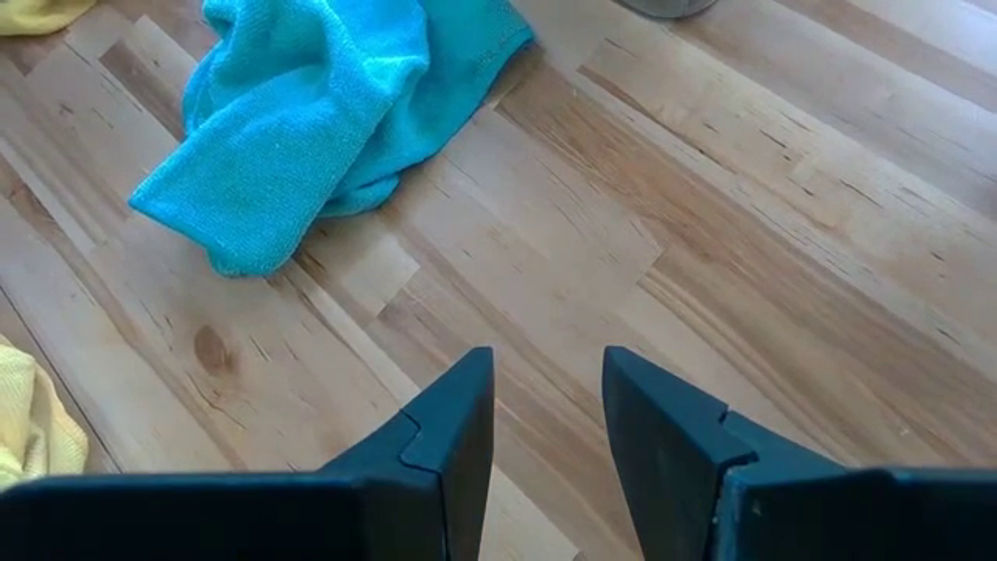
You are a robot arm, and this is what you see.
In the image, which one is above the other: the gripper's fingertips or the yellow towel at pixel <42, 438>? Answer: The gripper's fingertips.
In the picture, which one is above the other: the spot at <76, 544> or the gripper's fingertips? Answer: The gripper's fingertips.
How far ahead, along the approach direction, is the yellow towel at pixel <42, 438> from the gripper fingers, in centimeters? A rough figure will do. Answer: Approx. 12 centimeters.
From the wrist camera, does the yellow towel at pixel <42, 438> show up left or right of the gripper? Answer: Left.
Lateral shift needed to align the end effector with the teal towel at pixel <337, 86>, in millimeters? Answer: Left 90 millimeters.
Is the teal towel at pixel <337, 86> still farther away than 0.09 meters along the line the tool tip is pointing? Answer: Yep.
